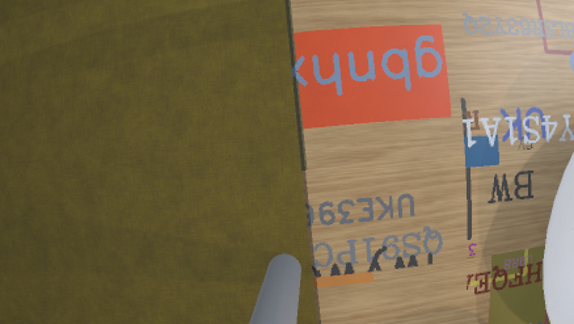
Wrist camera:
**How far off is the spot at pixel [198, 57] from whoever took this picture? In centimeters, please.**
Close to 99.1 cm.

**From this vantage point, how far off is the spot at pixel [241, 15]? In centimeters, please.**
Looks like 97.5 cm.

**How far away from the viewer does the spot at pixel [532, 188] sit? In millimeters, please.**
The depth is 189 mm.

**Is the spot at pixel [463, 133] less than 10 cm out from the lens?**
no

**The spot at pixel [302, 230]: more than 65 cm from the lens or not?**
yes

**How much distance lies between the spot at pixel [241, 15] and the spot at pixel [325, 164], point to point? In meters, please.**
Roughly 0.883 m in a straight line.

